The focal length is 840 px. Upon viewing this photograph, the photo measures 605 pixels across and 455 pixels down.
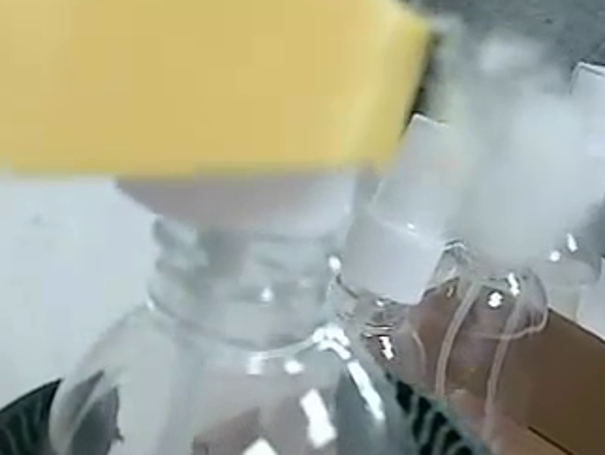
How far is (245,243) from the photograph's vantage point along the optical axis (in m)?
0.09

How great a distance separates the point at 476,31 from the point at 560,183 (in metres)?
0.28

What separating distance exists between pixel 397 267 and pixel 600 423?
17.3cm

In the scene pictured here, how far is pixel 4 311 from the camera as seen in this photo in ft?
1.26

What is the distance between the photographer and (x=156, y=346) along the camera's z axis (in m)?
0.10

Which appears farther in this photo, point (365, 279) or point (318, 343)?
point (365, 279)

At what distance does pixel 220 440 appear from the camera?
97 mm

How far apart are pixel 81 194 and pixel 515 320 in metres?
0.27

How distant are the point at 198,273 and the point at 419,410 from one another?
39 millimetres

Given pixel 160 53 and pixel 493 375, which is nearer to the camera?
pixel 160 53

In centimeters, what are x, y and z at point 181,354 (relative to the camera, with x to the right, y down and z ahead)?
(-1.4, 1.5, 9.8)

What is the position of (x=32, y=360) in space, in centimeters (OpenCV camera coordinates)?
(-11.7, 5.8, 36.1)

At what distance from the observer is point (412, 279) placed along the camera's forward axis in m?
0.23

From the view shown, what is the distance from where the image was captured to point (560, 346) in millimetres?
353

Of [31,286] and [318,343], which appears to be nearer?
[318,343]

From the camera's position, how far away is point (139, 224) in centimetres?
47.1

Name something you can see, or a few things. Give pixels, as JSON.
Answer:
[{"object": "clear bottle", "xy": [226, 414]}]

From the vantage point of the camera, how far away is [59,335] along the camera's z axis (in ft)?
1.24
